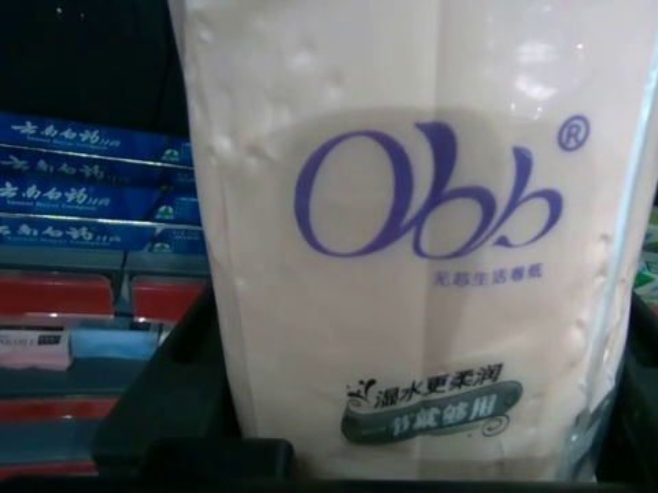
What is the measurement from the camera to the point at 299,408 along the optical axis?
76mm

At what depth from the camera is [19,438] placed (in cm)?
95.8

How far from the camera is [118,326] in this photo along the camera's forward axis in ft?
2.363

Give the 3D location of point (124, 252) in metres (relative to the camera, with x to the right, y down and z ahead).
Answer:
(-0.163, 0.005, 0.376)

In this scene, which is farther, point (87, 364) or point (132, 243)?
point (87, 364)

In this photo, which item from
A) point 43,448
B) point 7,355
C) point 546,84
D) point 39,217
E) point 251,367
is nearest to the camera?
point 546,84

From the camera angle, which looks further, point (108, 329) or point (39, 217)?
point (108, 329)

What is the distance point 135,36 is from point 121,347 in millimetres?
462

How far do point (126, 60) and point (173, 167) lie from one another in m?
0.185

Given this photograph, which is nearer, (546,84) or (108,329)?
(546,84)

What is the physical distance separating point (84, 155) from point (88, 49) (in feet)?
0.590

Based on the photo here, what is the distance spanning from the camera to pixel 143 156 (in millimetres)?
384

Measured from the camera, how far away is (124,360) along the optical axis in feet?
2.426

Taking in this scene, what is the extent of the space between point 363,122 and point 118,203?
1.110 feet

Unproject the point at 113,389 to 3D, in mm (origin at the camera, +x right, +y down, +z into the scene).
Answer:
(-329, 220, 720)

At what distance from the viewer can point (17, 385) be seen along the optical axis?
0.694 metres

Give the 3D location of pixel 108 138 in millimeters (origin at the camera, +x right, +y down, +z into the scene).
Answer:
(-177, -87, 382)

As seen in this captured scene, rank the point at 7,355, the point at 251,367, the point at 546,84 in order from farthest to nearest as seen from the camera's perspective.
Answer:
the point at 7,355 > the point at 251,367 > the point at 546,84

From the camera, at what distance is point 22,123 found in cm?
37.2

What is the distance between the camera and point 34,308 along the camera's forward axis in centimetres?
37.8

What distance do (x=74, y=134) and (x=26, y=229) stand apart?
8.3 centimetres

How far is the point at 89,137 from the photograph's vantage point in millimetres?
379

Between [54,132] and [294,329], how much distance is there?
383 millimetres
